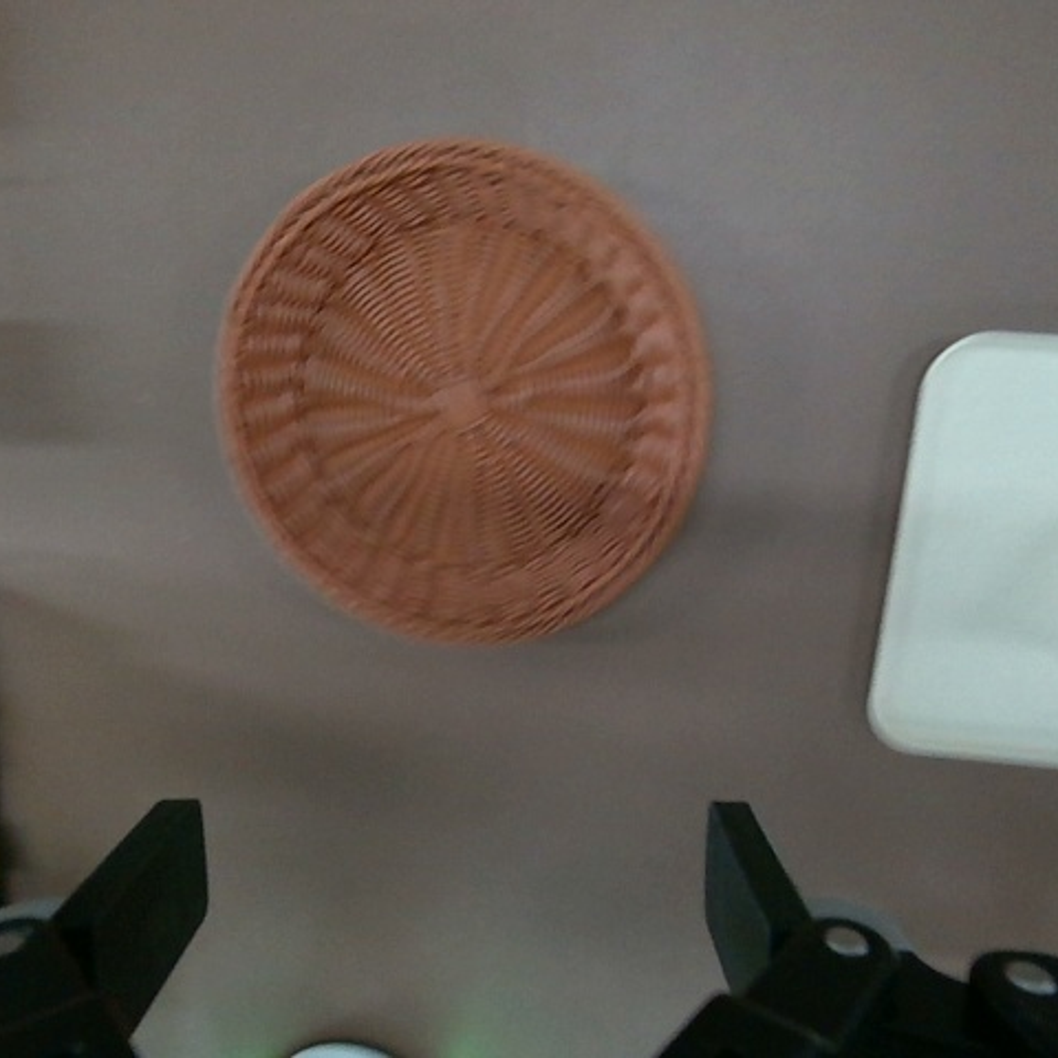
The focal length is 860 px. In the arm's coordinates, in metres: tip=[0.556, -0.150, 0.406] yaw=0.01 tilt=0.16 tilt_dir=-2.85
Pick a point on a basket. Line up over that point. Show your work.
Basket: pixel (459, 395)
Where the gripper would land: (597, 494)
Error right in the picture ≈ -0.087 m
Error up in the picture ≈ 0.063 m
Picture right, in the arm's axes = (cos(yaw), sin(yaw)) = (cos(0.01), sin(0.01)) = (1.000, 0.010)
Picture up, in the arm's axes = (-sin(yaw), cos(yaw)) = (-0.010, 1.000)
Move = error right × picture right + error up × picture up = -0.087 × (1.000, 0.010) + 0.063 × (-0.010, 1.000) = (-0.088, 0.062) m
New position = tip + move = (0.556, -0.150) + (-0.088, 0.062) = (0.468, -0.088) m
Distance to move = √((-0.088)² + 0.062²) = 0.108 m
Lined up before moving (within 0.02 m)? 0.108 ≥ 0.02, so no
